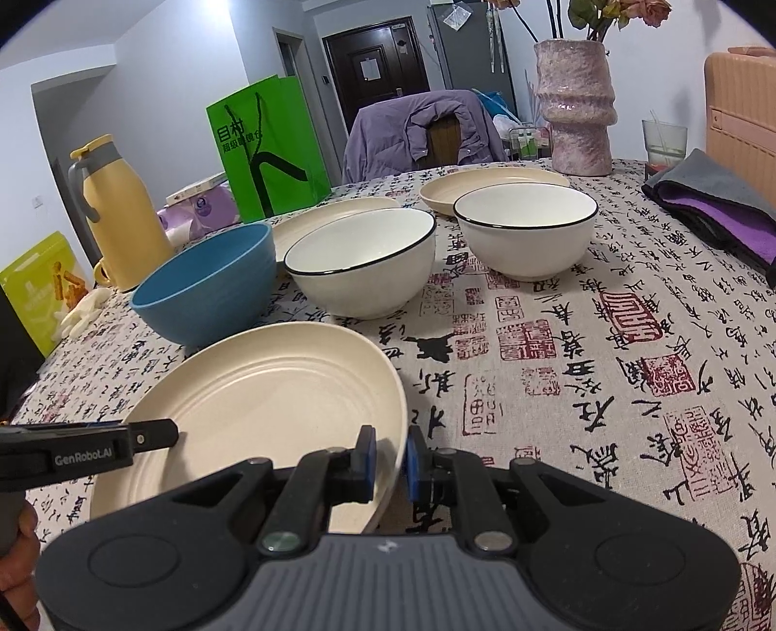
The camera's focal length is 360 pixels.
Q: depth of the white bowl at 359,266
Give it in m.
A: 0.220
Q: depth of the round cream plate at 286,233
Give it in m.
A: 0.489
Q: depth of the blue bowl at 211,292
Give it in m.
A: 0.247
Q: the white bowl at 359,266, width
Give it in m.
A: 0.097
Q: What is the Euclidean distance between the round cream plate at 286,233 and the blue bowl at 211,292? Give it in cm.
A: 27.3
